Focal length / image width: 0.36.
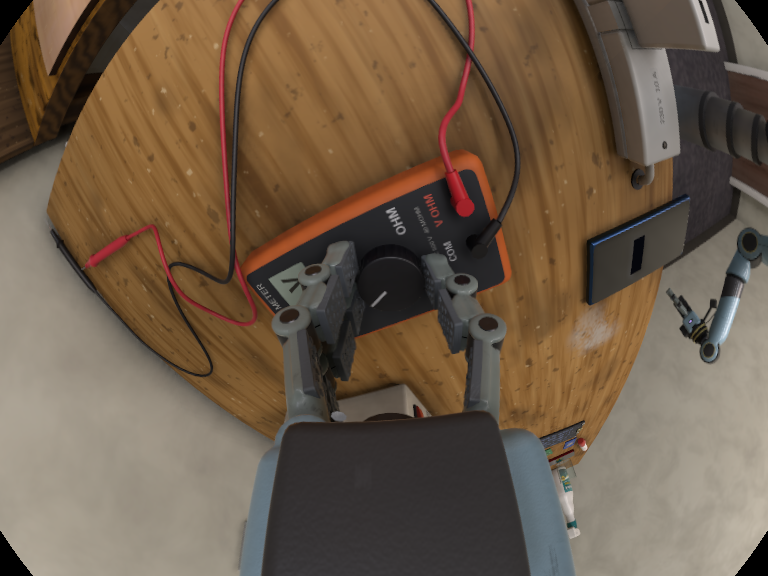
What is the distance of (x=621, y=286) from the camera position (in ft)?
0.626

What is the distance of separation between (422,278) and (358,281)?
0.033 metres

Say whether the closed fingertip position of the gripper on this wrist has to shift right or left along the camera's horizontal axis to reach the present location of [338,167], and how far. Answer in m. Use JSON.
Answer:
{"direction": "left", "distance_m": 0.030}

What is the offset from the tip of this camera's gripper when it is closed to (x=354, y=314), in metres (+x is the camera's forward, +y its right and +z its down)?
(-0.007, -0.019, 0.018)

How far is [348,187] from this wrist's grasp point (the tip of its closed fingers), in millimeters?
62

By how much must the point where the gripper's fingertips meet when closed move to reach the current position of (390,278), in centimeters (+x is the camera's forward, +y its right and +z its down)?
(-0.5, 0.0, -0.1)

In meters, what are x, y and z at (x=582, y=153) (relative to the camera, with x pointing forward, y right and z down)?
(0.135, 0.135, -0.091)

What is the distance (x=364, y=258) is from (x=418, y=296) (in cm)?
3.6

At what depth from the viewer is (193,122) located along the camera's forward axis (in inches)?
4.77

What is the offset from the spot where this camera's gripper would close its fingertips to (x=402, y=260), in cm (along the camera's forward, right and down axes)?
(-1.1, 0.5, -1.0)

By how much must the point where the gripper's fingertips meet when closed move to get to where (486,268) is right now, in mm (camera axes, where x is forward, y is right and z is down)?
(9, 57, -8)

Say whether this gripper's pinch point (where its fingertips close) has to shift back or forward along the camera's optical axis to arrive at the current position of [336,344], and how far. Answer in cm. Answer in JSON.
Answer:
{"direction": "back", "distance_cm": 2.9}

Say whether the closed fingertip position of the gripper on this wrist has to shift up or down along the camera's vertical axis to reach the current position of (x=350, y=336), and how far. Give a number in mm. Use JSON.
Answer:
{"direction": "down", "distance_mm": 27}

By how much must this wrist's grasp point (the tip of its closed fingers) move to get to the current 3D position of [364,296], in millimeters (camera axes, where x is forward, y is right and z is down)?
(2, -14, 9)

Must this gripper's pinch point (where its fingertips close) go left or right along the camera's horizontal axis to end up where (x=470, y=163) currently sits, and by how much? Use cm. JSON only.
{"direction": "right", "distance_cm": 3.9}

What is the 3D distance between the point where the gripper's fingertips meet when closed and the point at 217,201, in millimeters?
129

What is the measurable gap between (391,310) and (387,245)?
0.037m

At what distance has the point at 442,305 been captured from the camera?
11.6 centimetres

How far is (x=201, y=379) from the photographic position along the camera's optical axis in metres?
0.279

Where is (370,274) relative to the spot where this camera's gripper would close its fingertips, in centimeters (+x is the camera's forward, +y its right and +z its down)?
(-0.7, -1.1, -0.3)
